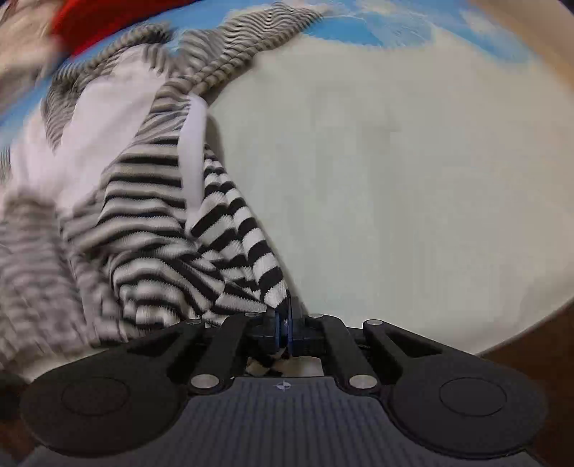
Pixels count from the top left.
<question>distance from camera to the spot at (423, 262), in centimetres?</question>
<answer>21.7 centimetres</answer>
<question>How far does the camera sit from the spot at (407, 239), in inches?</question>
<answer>8.9 inches</answer>
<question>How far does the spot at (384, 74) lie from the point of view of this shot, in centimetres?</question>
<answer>31.8 centimetres</answer>
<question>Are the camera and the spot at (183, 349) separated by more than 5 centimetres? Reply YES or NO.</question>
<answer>YES</answer>
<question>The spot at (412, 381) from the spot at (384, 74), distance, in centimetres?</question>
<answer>40.3 centimetres</answer>
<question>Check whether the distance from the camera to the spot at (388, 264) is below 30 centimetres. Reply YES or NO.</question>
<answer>YES</answer>
